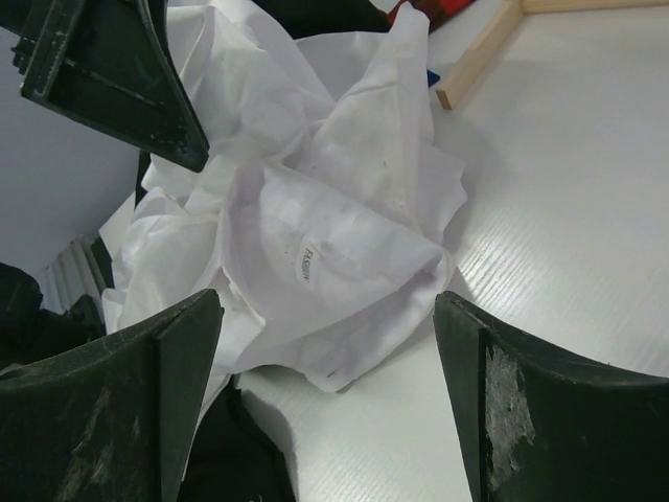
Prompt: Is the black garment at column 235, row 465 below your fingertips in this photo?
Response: yes

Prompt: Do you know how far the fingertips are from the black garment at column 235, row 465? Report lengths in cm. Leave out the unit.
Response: 21.1

